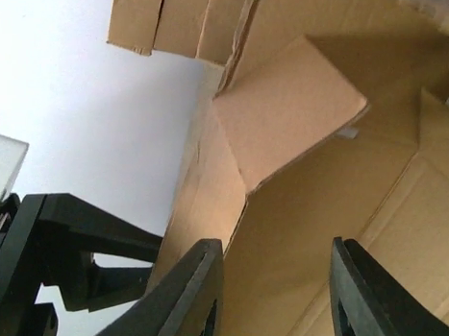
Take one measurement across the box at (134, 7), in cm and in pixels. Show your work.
Actual size ≈ 5.0 cm
Endpoints: (113, 4), (159, 12)
Size in pixels = √((159 - 113)² + (12 - 4)²) = 47 px
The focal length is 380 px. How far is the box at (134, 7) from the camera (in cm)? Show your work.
Depth = focal length · actual size / size in pixels = 380 · 5.0 / 47 = 40.4 cm
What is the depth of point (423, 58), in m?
0.145
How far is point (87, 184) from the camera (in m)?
0.664
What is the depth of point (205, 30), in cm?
45.5
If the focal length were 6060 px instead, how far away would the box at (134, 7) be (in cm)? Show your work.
Depth = focal length · actual size / size in pixels = 6060 · 5.0 / 47 = 644.7 cm
